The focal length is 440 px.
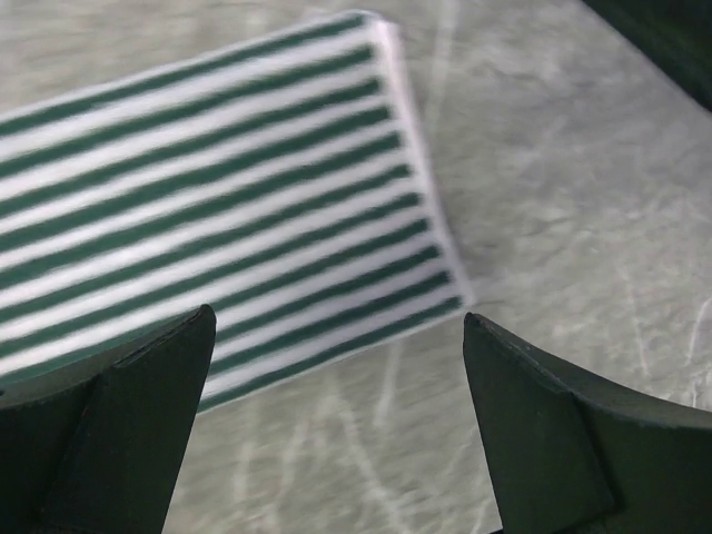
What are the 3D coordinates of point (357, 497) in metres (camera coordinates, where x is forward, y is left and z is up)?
(0.282, -0.002, -0.149)

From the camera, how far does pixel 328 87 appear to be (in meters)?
0.243

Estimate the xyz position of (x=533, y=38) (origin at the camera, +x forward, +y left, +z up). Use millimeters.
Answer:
(258, -107, 138)

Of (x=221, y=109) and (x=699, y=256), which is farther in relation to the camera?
(x=699, y=256)

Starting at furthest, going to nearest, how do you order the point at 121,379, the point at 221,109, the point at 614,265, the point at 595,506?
the point at 614,265 > the point at 221,109 > the point at 121,379 > the point at 595,506

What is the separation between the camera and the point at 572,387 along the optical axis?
0.275 feet

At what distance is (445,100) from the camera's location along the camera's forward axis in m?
0.255

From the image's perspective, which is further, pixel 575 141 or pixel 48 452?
pixel 575 141

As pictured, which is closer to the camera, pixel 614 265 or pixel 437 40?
pixel 437 40

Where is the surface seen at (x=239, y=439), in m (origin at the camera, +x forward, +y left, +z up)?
(0.264, 0.070, -0.104)

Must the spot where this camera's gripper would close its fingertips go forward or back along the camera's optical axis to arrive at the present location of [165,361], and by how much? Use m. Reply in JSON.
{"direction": "back", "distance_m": 0.037}

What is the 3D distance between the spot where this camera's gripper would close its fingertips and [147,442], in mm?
68

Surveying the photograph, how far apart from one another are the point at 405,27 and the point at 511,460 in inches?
9.13

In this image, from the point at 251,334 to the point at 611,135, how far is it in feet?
0.839

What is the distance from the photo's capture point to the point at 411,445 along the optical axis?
28.3 cm

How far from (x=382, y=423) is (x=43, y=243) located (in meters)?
0.221

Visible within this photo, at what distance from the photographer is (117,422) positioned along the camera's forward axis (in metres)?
0.091

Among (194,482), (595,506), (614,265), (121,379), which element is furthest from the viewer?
(614,265)

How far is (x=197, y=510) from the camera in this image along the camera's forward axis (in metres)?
0.266

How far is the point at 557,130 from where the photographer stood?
0.268 meters

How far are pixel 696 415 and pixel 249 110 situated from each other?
231 mm

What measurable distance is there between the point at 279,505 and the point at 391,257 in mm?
172

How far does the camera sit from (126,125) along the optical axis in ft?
0.754

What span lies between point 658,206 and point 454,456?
21.5cm

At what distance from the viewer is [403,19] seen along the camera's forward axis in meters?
0.245

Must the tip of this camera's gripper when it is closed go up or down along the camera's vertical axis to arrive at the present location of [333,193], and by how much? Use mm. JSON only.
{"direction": "up", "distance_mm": 62}

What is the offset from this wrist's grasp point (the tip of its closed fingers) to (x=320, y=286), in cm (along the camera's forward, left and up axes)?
(10.8, 1.4, 0.8)
